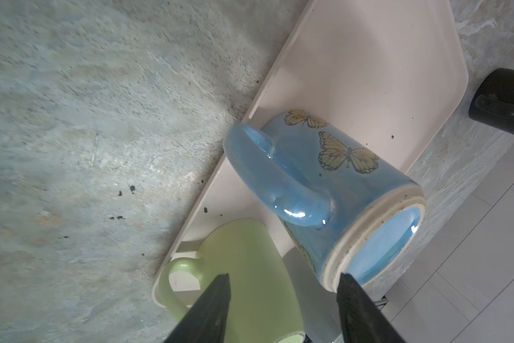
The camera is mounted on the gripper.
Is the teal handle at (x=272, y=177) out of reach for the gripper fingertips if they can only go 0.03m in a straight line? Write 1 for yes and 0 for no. 1
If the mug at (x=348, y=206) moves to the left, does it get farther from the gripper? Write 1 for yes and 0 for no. 0
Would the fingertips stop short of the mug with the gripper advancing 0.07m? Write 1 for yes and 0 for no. 0
